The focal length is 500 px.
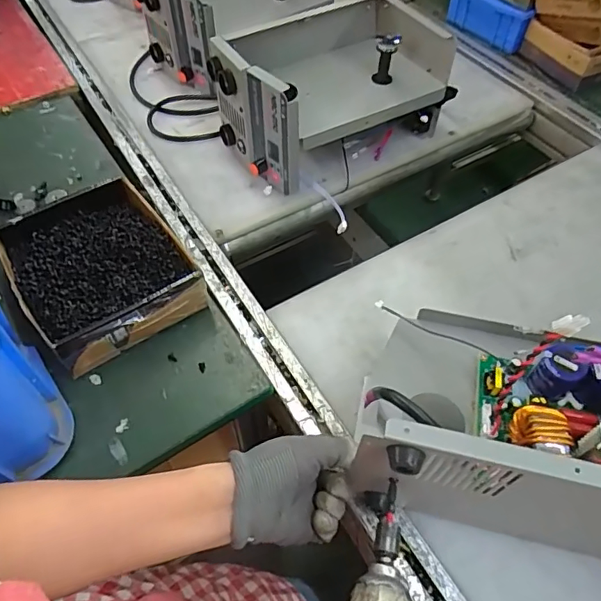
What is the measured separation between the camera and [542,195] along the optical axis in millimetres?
696

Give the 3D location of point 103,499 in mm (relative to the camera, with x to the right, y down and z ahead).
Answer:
(-139, 141, 349)

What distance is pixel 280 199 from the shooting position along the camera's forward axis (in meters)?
0.685

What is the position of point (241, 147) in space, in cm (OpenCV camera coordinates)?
(-8.5, -21.8, 70.2)

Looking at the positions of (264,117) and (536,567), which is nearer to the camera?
(536,567)

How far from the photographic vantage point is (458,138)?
784mm

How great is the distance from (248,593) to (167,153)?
1.977 ft

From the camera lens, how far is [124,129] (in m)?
0.770

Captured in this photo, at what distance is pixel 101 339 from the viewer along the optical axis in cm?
49.3

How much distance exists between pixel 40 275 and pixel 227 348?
219 millimetres

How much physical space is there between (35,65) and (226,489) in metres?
0.824

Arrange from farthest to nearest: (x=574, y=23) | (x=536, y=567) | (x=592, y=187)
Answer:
(x=574, y=23) > (x=592, y=187) > (x=536, y=567)

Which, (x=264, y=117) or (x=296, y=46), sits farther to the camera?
(x=296, y=46)

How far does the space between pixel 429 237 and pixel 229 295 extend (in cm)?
26.8

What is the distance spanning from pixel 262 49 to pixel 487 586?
0.679 metres

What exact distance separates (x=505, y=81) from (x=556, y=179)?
9.24 inches

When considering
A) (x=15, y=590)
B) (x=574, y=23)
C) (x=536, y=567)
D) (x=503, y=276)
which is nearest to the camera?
(x=15, y=590)

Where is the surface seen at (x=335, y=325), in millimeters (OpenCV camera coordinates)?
(40, 29, 575)

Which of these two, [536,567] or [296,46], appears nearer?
[536,567]

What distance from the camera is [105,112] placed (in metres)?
0.797

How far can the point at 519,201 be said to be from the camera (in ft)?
2.247

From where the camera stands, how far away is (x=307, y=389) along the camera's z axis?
1.710 feet

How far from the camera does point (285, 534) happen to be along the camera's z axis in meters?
0.376
